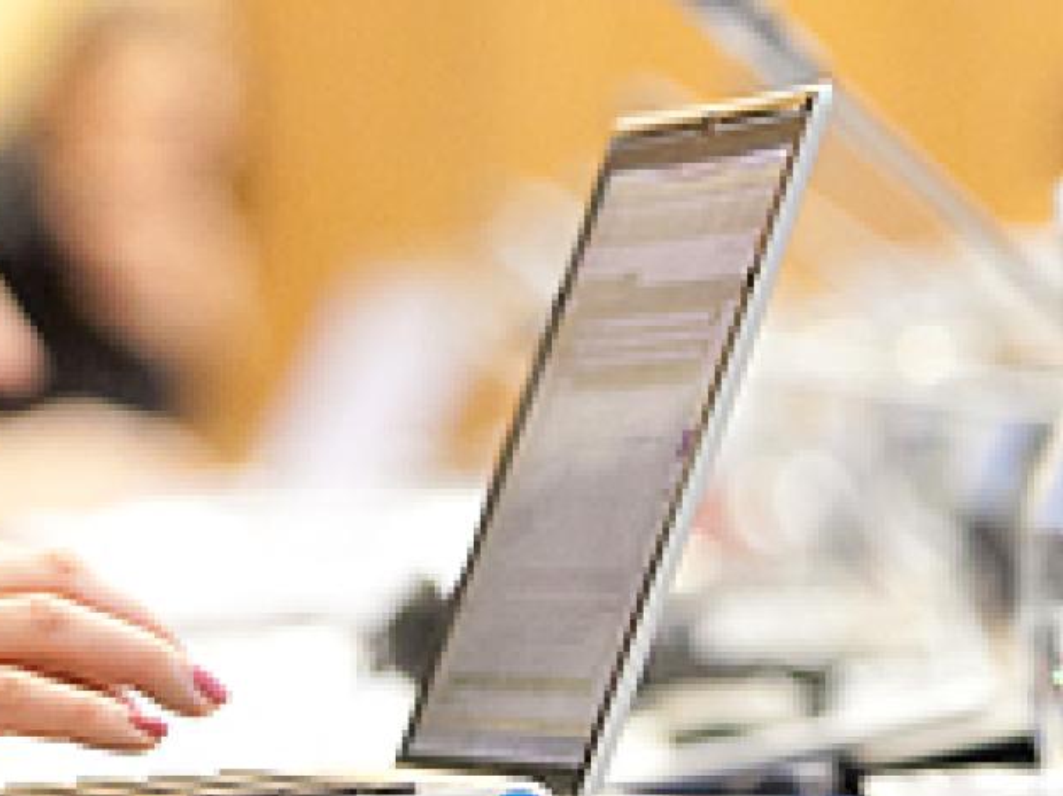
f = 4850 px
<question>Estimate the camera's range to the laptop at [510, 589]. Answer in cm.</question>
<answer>118.8 cm</answer>
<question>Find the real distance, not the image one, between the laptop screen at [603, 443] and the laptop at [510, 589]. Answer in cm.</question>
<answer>4.4 cm</answer>
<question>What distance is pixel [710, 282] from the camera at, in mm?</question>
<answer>1152 mm</answer>
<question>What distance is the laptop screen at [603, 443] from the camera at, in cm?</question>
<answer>117.4 cm</answer>
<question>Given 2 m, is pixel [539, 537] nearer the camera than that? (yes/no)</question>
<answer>Yes</answer>
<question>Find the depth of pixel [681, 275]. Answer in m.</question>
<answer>1.168 m</answer>
